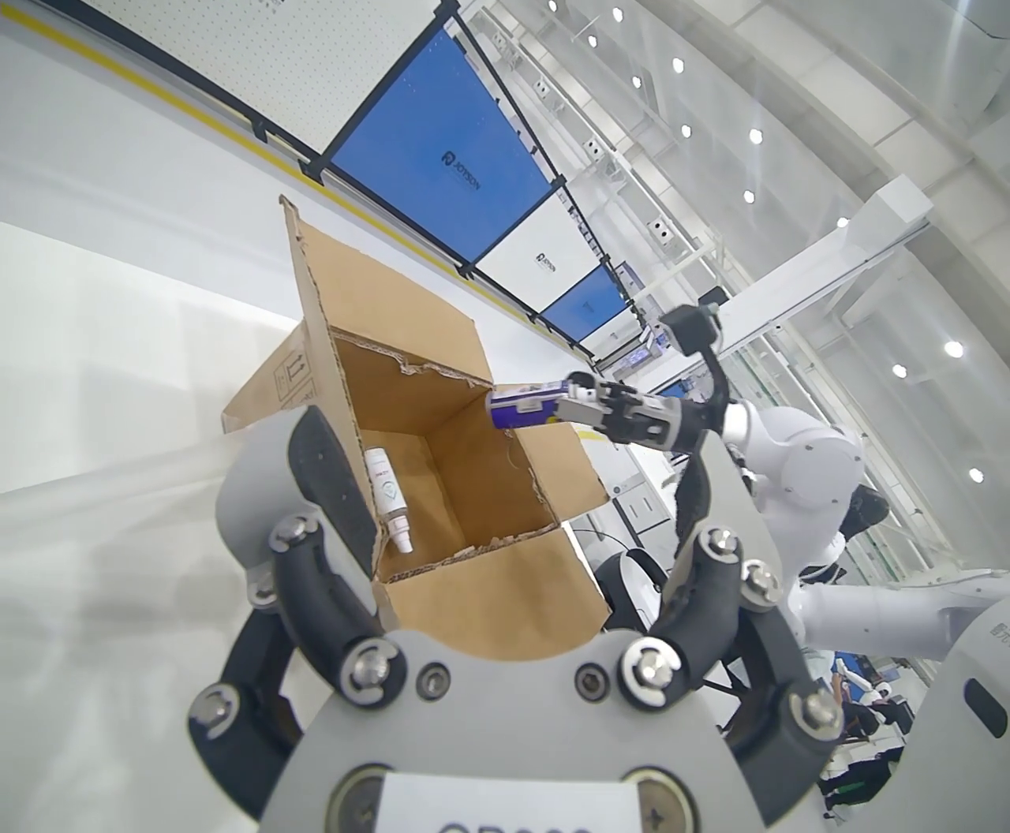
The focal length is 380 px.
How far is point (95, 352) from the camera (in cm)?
32.2
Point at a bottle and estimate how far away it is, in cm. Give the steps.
Location: (390, 497)
Edge pixels: (376, 447), (403, 553)
Size in the image = √((403 - 376)² + (553 - 447)²) = 109 px
Physical size ≈ 13.6 cm
Depth = focal length × physical size / size in the image = 380 × 13.6 / 109 = 47.4 cm
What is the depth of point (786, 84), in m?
4.15
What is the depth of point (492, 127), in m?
2.27
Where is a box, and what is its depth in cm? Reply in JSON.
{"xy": [440, 472], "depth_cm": 60.8}
